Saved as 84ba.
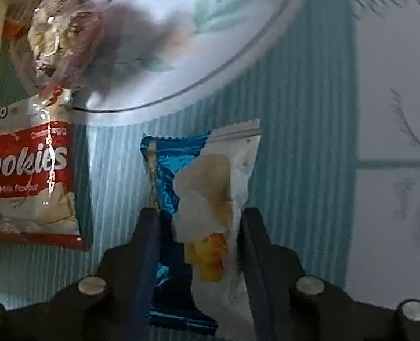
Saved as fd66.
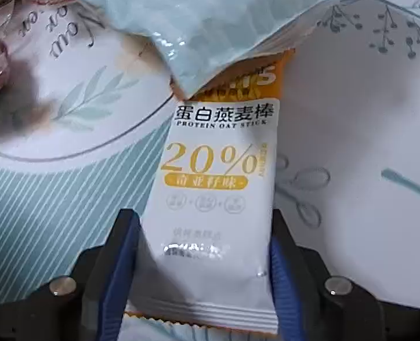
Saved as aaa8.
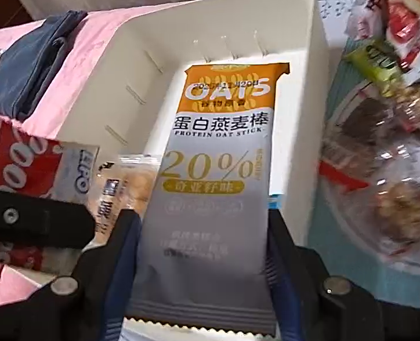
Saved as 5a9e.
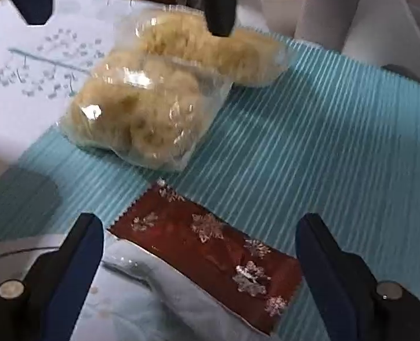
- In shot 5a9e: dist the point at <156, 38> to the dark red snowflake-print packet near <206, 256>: 0.14 m
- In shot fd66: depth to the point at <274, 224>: 0.11 m
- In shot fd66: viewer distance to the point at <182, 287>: 0.11 m
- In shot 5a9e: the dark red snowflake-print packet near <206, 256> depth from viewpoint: 0.15 m
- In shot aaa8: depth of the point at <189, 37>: 0.40 m
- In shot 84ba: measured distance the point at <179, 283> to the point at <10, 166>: 0.11 m
